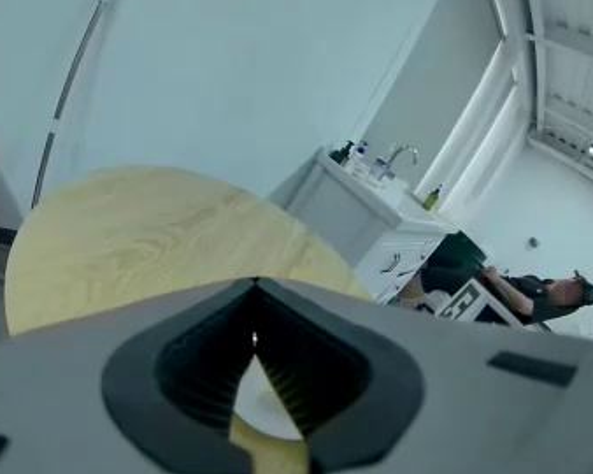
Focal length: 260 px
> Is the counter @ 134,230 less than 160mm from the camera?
No
